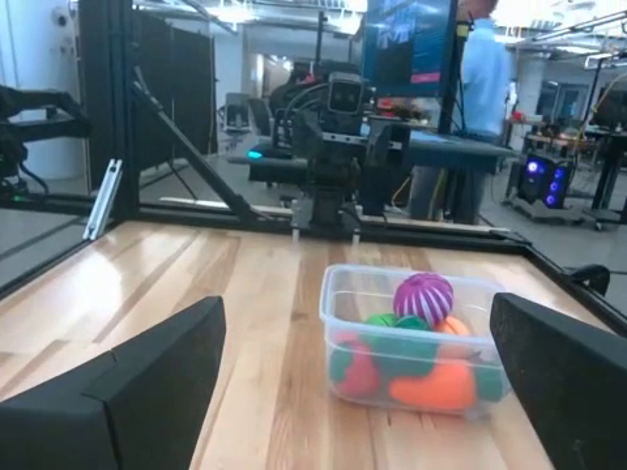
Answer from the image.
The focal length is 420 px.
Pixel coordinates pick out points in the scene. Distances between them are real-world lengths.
need distance point 92,346 to point 601,299
631mm
need distance point 274,206 to point 584,131
4090mm
need distance point 611,216 to point 97,31
4825mm
Work out how far point 584,131 is from the camera's viewpoint.
3899mm
Depth estimate for point 601,299, please.
575mm
